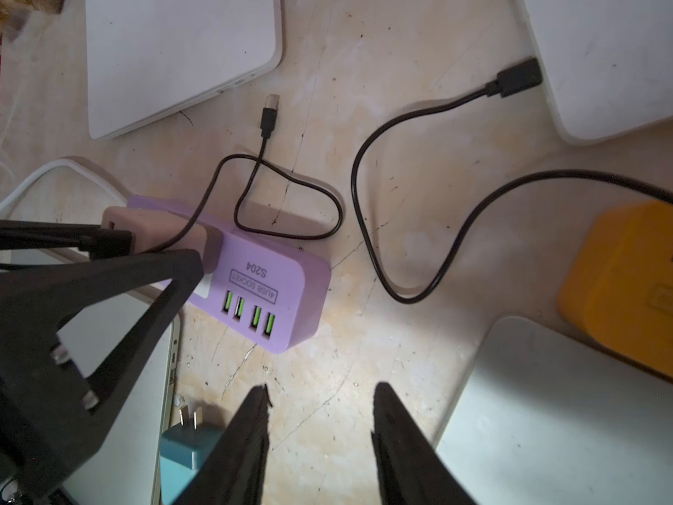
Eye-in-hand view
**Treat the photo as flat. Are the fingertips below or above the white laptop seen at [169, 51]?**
The fingertips appear below the white laptop seen at [169, 51] in the photo.

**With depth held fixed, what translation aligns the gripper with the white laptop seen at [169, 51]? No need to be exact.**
That's 11 centimeters left and 12 centimeters up.

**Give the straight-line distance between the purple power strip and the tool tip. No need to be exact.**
I estimate 7 centimeters.

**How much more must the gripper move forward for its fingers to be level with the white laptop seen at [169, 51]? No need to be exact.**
About 19 centimeters.

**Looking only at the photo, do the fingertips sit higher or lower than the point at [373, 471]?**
In the photo, the fingertips appear higher than the point at [373, 471].

